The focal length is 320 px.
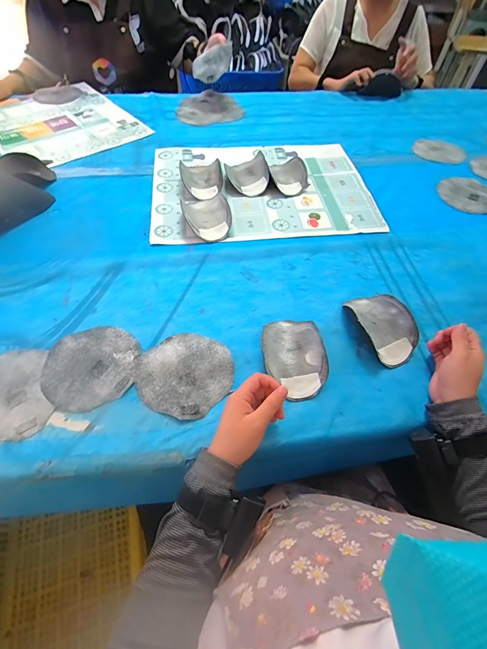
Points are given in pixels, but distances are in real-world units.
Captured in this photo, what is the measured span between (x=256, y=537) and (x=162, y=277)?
0.458 metres

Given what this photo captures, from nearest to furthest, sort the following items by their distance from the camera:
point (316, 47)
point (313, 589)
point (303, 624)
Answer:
point (303, 624) → point (313, 589) → point (316, 47)

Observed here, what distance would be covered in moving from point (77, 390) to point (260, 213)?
1.735 ft

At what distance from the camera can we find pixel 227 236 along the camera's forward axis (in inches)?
27.30

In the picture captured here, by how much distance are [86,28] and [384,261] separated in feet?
4.278

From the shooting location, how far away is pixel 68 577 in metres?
0.967

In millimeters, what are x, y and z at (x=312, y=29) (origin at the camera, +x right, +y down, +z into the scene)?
(267, -1142, 1224)

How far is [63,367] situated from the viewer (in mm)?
502

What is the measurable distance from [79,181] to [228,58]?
591 millimetres

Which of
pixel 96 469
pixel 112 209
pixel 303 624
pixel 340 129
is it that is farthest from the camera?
pixel 340 129

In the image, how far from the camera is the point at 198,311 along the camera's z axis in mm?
577

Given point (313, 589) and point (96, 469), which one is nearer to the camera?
point (313, 589)

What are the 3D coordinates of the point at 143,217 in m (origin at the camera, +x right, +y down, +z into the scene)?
(-0.226, -0.243, 0.718)

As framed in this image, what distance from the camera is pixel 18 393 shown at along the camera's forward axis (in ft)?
1.571

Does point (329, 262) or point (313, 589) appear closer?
point (313, 589)

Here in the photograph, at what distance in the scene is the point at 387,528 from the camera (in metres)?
0.310

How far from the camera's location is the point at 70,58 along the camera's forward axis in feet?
3.845

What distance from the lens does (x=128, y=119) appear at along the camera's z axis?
98.7cm

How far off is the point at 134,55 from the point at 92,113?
1.058 feet

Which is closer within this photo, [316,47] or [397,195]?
[397,195]

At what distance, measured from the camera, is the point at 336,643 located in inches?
7.93

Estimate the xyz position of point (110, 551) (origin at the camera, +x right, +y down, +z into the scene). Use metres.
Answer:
(-0.420, 0.716, 0.998)

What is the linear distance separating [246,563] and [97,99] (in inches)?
52.48
